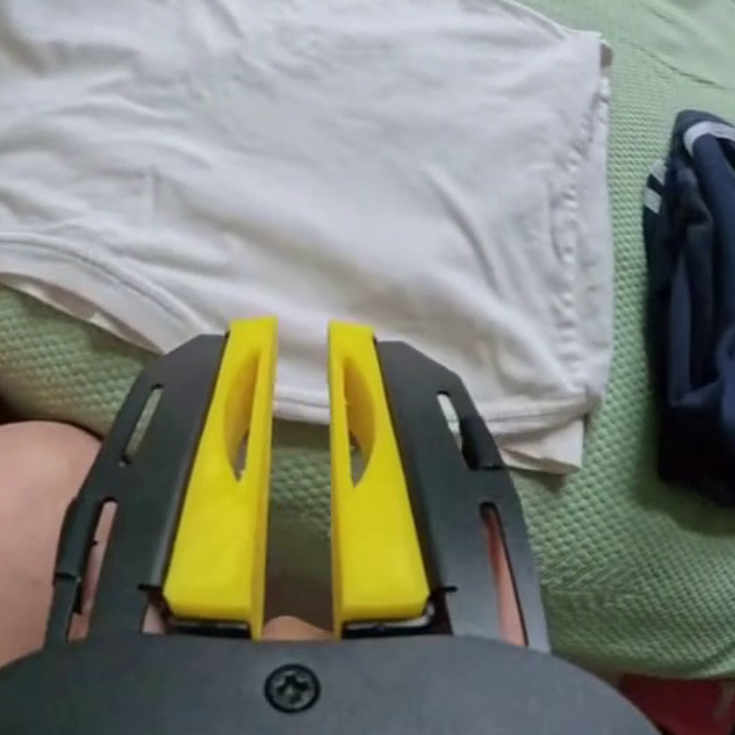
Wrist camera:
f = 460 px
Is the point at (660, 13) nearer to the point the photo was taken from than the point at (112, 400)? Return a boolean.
False

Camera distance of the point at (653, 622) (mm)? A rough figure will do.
278

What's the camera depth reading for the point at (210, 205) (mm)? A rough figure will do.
242

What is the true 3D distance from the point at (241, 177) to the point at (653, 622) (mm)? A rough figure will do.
421

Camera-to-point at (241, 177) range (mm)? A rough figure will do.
248

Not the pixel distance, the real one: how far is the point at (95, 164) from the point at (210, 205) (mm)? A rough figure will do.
86

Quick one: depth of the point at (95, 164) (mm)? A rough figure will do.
234

